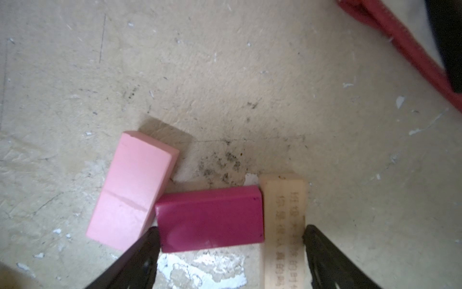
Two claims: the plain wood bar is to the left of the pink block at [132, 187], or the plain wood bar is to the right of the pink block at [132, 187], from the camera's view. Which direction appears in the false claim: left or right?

Left.

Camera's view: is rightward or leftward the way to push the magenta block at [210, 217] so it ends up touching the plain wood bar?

Rightward.

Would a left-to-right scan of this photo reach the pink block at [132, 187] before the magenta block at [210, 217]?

Yes.

